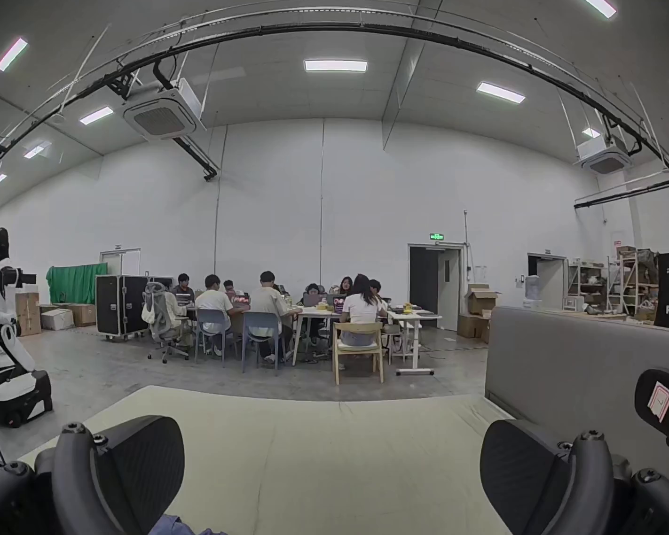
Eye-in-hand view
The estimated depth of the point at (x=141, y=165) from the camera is 616.4 cm.
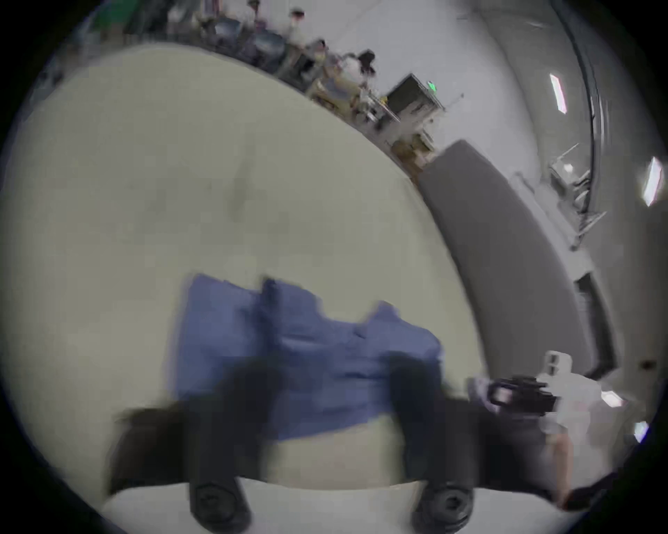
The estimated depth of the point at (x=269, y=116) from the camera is 45.1 cm.
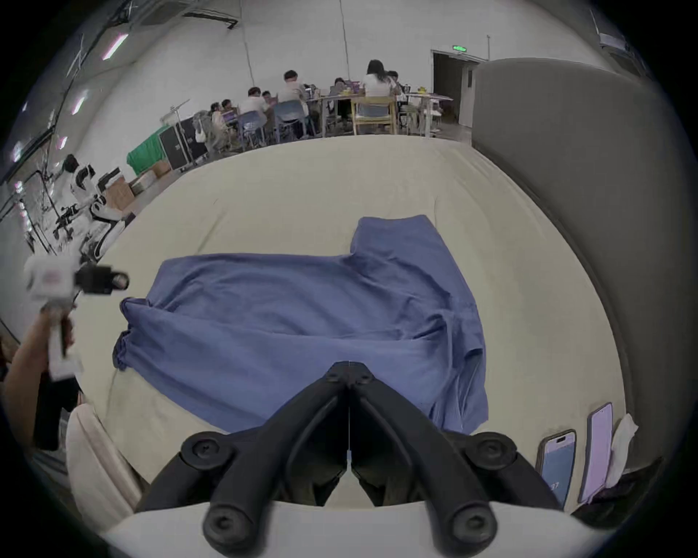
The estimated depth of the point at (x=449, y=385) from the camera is 19.9 cm.
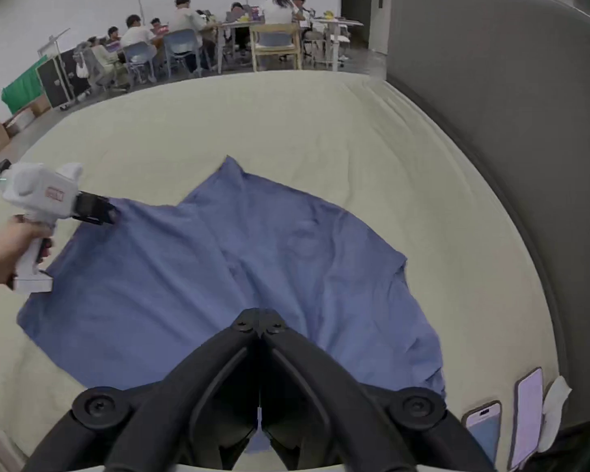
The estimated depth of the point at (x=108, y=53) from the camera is 194.0 cm.
